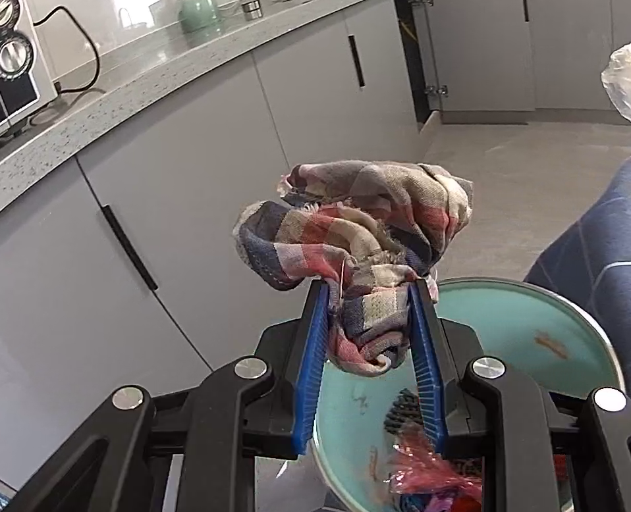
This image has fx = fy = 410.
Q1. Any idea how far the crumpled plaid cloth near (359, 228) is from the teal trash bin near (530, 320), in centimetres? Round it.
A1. roughly 25 cm

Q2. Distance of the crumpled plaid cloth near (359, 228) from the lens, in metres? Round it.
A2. It's 0.12 m away.

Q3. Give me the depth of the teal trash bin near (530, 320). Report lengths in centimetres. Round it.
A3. I'd estimate 30 cm.

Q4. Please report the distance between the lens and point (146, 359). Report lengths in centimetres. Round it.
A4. The camera is 58 cm from point (146, 359).

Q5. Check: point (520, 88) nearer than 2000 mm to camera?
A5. Yep.

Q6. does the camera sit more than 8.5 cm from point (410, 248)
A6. Yep.

